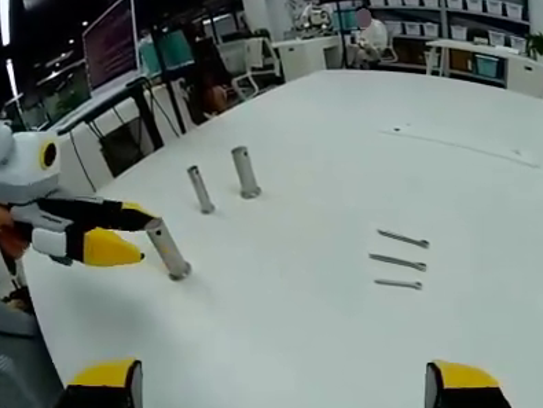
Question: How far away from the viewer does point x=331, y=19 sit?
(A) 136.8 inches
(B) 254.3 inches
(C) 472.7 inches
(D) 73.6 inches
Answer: A

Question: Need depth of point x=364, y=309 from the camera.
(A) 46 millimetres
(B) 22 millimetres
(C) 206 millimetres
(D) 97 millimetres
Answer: C

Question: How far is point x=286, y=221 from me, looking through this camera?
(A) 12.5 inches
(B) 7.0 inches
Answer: A

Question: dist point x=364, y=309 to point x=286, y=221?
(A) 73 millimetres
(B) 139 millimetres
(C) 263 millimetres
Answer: B

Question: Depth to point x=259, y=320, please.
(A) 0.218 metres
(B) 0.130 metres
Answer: A

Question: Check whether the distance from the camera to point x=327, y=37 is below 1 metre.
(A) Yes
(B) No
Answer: B

